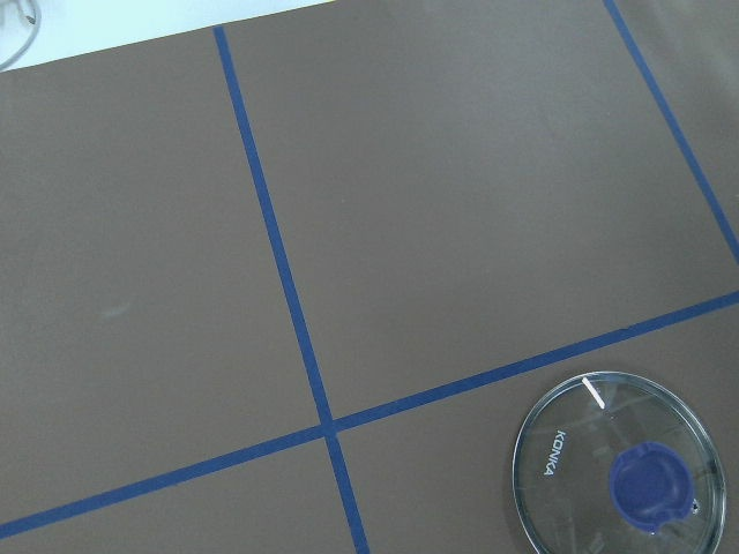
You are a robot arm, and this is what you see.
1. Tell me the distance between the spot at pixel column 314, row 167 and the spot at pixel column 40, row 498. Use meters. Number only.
0.347
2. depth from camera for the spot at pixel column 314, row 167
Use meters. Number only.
0.494
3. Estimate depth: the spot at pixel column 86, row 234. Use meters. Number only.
0.465
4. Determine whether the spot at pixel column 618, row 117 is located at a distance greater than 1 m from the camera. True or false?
false
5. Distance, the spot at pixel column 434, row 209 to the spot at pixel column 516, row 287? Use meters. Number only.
0.101
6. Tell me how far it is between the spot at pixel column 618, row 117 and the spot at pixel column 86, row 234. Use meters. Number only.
0.509
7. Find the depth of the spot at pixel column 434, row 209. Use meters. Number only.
0.489
